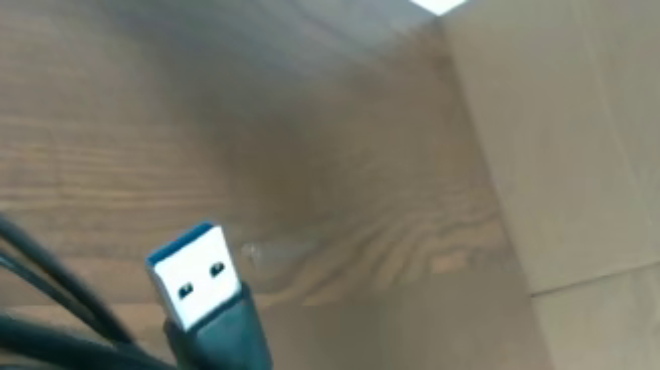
Distance from camera: which is greater, the surface at [552, 129] or the surface at [288, 75]? Answer: the surface at [552, 129]
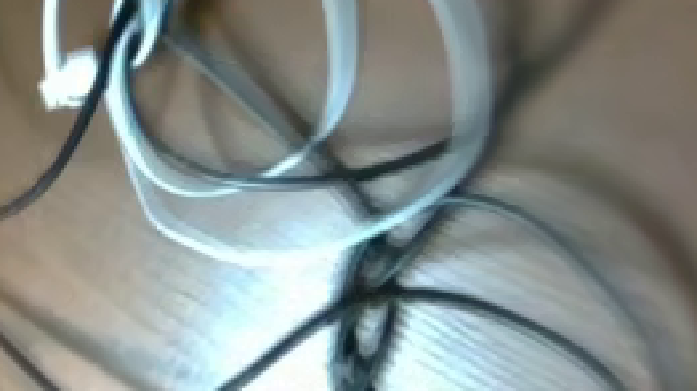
Distance from camera: which is greater, the surface at [62, 344] or the surface at [517, 57]? Answer: the surface at [62, 344]
